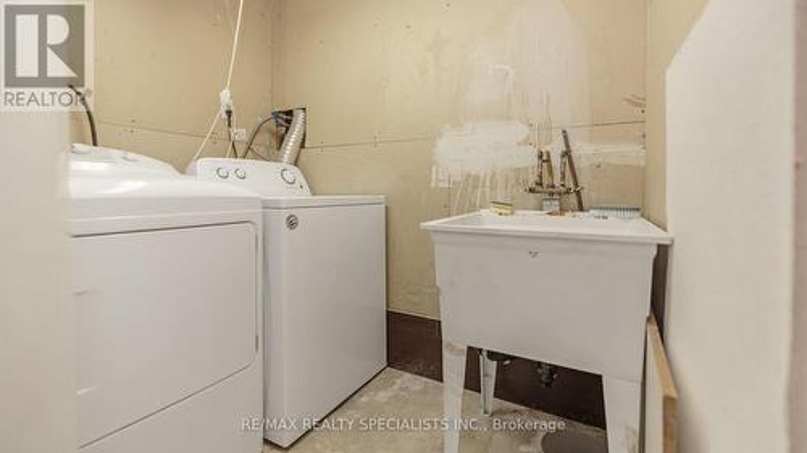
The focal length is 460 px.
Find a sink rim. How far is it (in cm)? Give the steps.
Position in the image: (552, 232)
Edge pixels: (420, 226), (672, 239)
Size in the image = √((672 − 420)² + (239 − 226)²) = 252 px
Real size ≈ 60.5 cm
Depth = focal length × real size ÷ size in the image = 460 × 60.5 ÷ 252 = 110.4 cm
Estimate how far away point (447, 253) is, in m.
1.298
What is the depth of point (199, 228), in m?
1.271
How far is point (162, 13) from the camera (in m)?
1.883
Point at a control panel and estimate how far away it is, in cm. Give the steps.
Position in the image: (254, 176)
Edge pixels: (192, 165), (309, 187)
Size in the image = √((309 − 192)² + (187 − 165)²) = 119 px
Real size ≈ 50.9 cm
Depth = focal length × real size ÷ size in the image = 460 × 50.9 ÷ 119 = 196.8 cm
